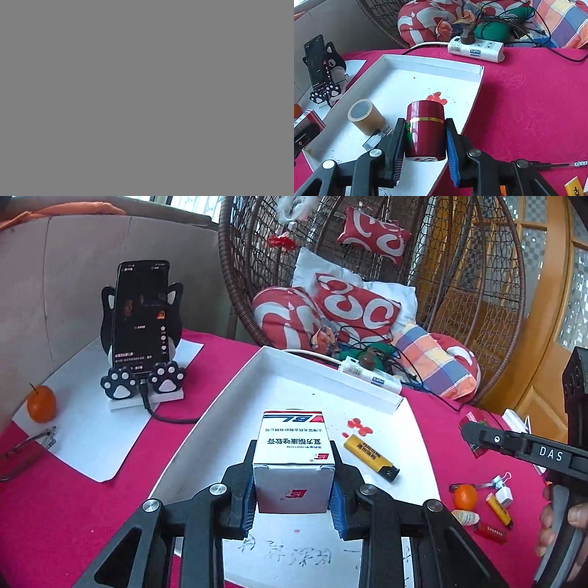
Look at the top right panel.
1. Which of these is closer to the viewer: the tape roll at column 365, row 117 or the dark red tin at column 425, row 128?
dark red tin
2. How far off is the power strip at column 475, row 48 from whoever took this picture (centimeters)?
32.9
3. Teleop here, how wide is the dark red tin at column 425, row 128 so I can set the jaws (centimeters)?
2.3
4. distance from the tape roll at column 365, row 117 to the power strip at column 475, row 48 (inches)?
10.2
